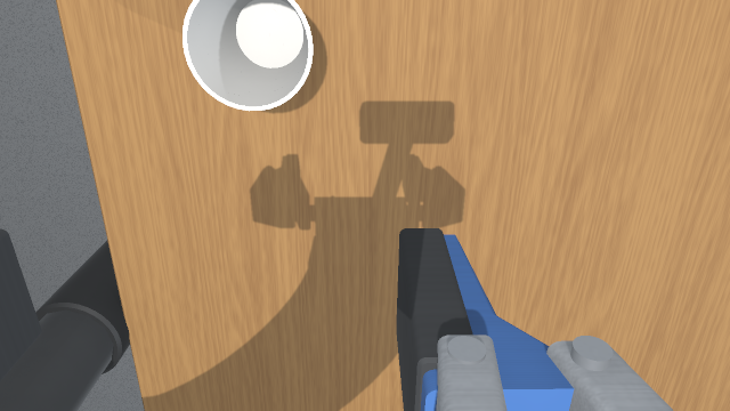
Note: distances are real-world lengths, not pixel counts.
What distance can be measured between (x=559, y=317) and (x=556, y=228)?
9.8cm

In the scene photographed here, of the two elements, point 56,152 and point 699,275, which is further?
point 56,152

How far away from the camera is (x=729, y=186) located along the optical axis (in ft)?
1.444

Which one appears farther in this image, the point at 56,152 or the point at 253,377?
the point at 56,152

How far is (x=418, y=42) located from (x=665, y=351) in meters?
0.392

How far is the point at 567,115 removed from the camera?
1.369 ft

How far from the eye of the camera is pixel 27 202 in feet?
4.464

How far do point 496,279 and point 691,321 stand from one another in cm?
19.8

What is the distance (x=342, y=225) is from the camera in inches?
18.18

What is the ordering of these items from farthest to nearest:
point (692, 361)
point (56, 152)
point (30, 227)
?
1. point (30, 227)
2. point (56, 152)
3. point (692, 361)

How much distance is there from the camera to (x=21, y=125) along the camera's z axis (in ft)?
4.177

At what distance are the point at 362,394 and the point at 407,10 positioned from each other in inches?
15.00

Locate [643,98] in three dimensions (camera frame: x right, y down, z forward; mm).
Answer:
(222, -85, 411)

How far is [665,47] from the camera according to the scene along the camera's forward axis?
1.293 ft

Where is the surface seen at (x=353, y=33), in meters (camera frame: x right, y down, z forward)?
(-0.009, -0.131, 0.394)

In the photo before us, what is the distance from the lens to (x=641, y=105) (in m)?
0.413

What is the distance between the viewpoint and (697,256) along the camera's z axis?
0.469 meters

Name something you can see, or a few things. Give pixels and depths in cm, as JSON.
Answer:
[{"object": "cup", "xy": [248, 50], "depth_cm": 39.6}]
